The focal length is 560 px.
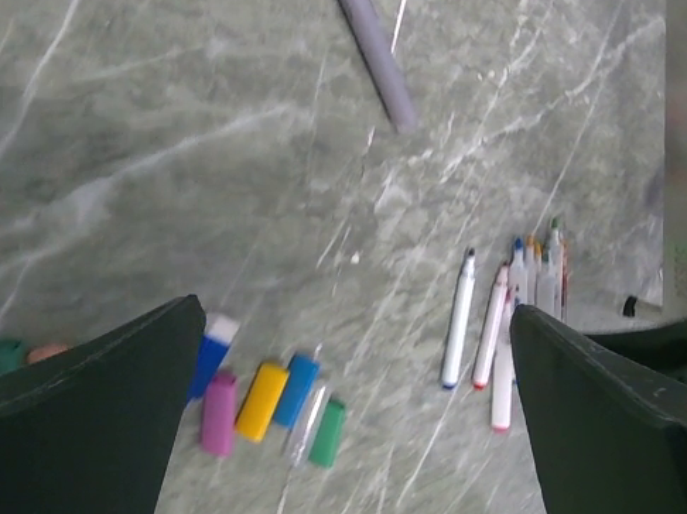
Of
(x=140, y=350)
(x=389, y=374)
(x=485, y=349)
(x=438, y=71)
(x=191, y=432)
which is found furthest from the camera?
(x=485, y=349)

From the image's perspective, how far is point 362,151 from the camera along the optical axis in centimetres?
24.5

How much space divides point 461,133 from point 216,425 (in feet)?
0.61

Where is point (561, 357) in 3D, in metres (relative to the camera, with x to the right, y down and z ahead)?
(0.044, 0.020, 0.108)

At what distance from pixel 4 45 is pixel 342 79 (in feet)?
0.39

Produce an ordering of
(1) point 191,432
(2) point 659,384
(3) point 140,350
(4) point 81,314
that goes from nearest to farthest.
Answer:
(2) point 659,384
(3) point 140,350
(4) point 81,314
(1) point 191,432

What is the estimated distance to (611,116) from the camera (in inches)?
16.10

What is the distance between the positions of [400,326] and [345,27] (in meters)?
0.15

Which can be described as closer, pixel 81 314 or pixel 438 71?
pixel 81 314

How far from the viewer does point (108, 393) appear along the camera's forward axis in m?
0.10

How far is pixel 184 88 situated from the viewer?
185 millimetres

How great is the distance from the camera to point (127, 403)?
0.11 m

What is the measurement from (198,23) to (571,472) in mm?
168

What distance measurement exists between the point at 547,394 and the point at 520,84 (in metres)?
0.25

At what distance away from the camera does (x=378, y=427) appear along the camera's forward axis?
0.30m

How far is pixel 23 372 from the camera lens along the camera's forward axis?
96 mm

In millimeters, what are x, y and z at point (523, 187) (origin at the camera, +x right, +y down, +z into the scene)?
(115, -45, 346)

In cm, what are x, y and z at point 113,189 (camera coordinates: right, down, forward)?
(-7.2, -2.1, 17.8)

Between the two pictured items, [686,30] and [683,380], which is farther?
[686,30]

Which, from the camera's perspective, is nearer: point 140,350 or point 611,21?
point 140,350

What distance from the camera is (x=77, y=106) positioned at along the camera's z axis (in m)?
0.17

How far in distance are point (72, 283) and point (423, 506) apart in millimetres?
278

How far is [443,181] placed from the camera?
0.949 feet
